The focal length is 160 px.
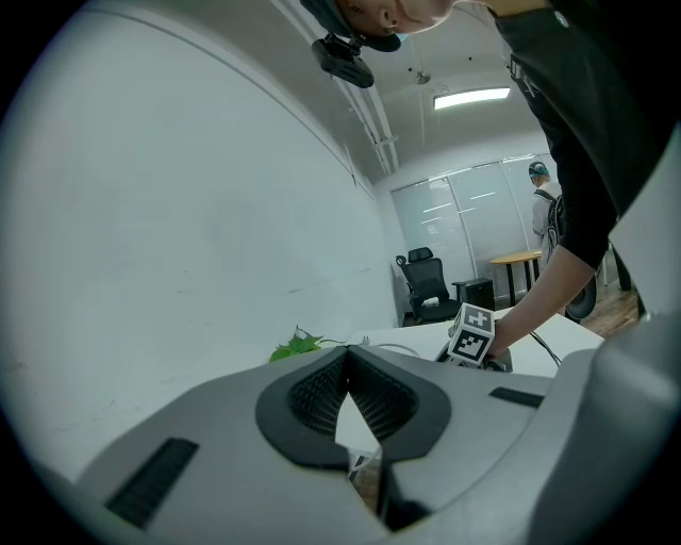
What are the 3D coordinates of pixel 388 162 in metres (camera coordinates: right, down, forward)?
(0.794, -1.859, 2.363)

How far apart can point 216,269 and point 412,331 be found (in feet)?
2.598

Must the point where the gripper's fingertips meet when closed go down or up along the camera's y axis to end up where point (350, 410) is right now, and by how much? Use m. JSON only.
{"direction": "down", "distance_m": 0.303}

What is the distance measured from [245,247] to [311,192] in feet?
1.899

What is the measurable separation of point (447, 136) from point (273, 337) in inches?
149.54

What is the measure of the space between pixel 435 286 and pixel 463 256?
3.418ft

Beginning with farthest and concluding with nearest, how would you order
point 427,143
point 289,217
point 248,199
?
point 427,143, point 289,217, point 248,199

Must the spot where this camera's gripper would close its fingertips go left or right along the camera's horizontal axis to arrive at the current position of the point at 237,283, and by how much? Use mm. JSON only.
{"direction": "left", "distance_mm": 289}

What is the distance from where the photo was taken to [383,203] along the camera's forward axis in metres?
2.759

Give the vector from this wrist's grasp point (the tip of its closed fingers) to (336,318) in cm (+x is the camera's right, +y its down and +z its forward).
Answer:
(-3.5, 18.7, 68.4)

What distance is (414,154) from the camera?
2.405 meters

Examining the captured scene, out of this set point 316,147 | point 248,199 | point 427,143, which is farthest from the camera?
point 427,143

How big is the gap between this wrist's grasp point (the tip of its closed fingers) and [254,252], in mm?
459

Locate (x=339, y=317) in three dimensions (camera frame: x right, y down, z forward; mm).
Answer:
(-11, 244, 826)

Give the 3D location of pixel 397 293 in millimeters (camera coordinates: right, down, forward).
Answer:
(965, 380, 2703)

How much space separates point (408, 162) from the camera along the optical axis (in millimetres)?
2479

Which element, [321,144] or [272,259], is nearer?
[272,259]

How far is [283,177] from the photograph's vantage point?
0.652m

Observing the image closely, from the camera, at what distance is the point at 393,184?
2652mm

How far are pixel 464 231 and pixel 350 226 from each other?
2323mm

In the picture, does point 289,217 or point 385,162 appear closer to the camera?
point 289,217

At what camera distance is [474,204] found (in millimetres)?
2203

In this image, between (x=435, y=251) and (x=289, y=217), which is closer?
(x=289, y=217)

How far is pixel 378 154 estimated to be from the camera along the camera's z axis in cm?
208.5

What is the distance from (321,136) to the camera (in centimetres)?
112.3

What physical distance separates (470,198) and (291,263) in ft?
10.380

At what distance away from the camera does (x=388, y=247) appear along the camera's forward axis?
2.825 meters
